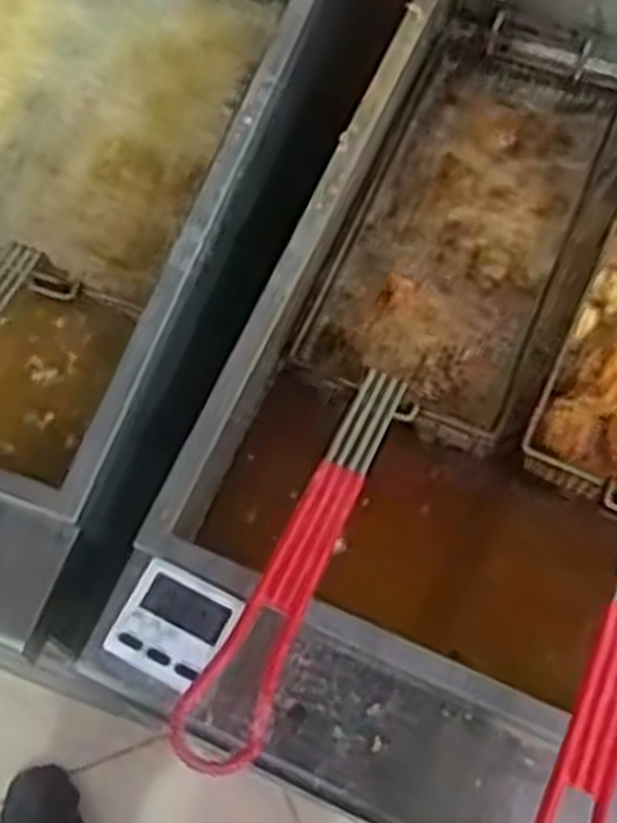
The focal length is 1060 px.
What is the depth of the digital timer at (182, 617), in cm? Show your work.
Edge pixels: (202, 579), (147, 675)
True span ≈ 6.9 cm
Apparent span = √((202 - 147)² + (675 - 579)²) = 111 px
Distance = focal length × true span / apparent span = 1060 × 6.9 / 111 = 65.9 cm
